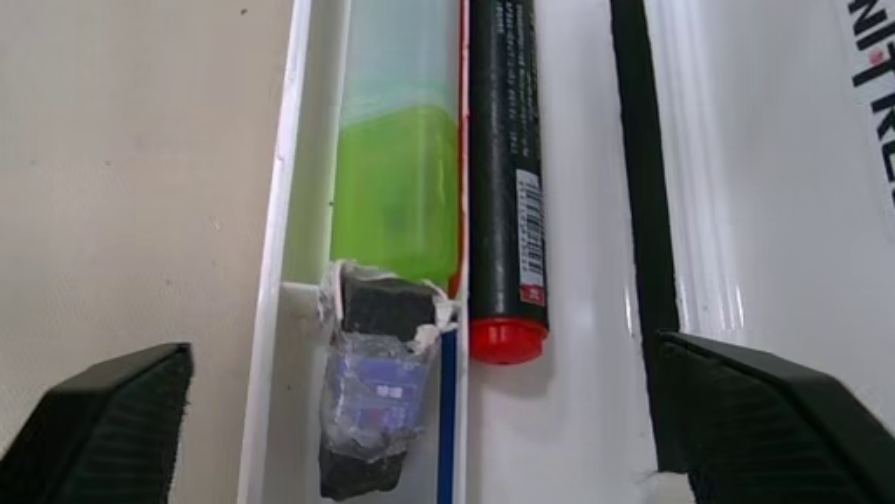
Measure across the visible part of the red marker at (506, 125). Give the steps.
Real span ≈ 1.6 cm
Opposite edges: (468, 127), (539, 125)
Span in the image = √((539 − 468)² + (127 − 125)²) = 71 px
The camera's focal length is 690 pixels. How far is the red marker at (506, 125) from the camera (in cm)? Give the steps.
Distance = focal length × real span ÷ span in the image = 690 × 1.6 ÷ 71 = 15.5 cm
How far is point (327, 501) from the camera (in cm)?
13.6
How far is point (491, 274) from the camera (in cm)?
13.5
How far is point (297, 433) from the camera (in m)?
0.140
